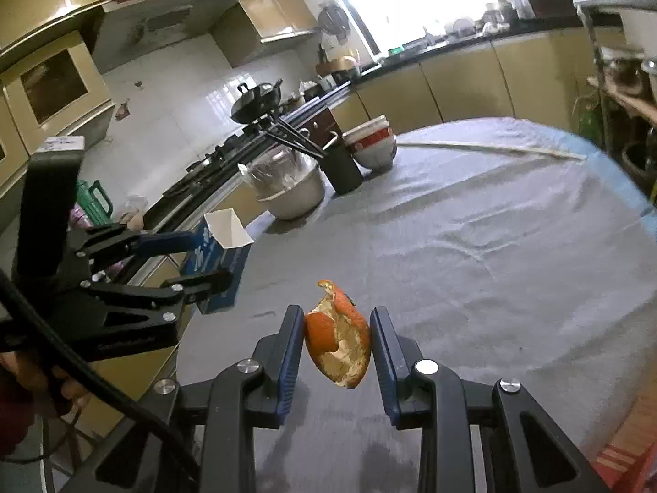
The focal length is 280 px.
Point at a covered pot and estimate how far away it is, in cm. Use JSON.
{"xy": [287, 186], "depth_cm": 60.4}
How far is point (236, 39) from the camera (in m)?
1.33
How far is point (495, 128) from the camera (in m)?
0.53
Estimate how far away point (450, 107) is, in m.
1.33
